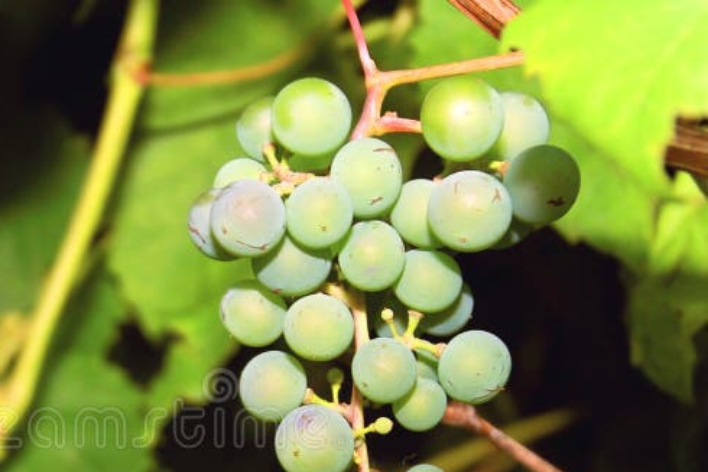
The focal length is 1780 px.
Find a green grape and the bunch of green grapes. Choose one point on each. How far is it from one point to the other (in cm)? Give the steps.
Green grape: pixel (461, 119), depth: about 32.0 cm
Bunch of green grapes: pixel (379, 272), depth: about 32.6 cm
Difference in the image plane: about 3.0 cm
Depth difference = 32.6 - 32.0 = 0.6 cm
Total distance = sqrt(difference in the image plane^2 + depth difference^2) = sqrt(3.0^2 + 0.6^2) = 3.1 cm
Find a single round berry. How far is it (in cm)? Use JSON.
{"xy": [314, 443], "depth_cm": 32.4}
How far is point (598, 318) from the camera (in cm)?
55.3
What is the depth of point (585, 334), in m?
0.559
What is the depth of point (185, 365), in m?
0.552
